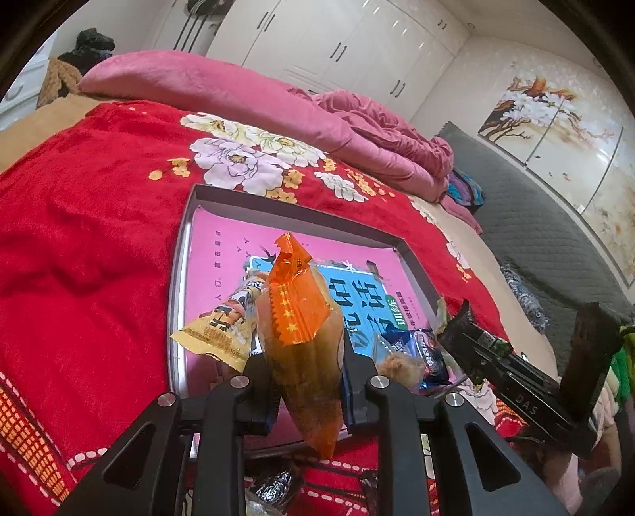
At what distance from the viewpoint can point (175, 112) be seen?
352 millimetres

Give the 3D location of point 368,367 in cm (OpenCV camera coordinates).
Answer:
(2.3, 3.9, 9.3)

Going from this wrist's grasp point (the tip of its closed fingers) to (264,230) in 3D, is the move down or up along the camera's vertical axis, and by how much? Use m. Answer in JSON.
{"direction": "up", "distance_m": 0.079}

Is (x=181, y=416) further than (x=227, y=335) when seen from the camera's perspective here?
No

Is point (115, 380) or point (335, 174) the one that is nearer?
point (115, 380)

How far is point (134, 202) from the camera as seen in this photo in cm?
18.5

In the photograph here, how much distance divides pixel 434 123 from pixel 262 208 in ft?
9.028

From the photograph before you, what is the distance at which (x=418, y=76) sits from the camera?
1954mm

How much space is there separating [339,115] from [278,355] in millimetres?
885

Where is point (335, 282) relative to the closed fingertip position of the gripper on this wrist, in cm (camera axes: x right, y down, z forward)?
(2.5, -2.4, 12.8)

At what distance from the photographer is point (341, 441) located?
145 millimetres

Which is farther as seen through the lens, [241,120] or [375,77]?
[375,77]

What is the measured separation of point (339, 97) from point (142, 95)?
746 mm

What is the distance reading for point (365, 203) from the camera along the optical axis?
41.3 cm

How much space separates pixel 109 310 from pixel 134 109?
432mm

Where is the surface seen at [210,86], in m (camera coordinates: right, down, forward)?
(-0.234, -0.423, 0.403)

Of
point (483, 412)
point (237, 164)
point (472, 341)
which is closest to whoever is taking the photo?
point (472, 341)

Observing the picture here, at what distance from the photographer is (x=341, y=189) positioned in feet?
1.295

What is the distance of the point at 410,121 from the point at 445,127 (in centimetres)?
78.8

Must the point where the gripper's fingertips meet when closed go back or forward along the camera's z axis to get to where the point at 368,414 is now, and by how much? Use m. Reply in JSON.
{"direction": "back", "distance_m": 0.061}

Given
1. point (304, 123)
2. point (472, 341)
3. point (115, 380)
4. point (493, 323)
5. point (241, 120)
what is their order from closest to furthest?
point (115, 380)
point (472, 341)
point (493, 323)
point (241, 120)
point (304, 123)

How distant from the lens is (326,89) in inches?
80.32

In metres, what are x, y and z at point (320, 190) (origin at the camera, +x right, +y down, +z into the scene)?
(0.012, -0.128, 0.368)

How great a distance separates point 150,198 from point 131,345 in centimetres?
15.3

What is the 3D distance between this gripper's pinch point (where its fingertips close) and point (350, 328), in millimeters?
101

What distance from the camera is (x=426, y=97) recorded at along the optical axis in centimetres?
216.6

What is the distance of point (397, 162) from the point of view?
2.400 ft
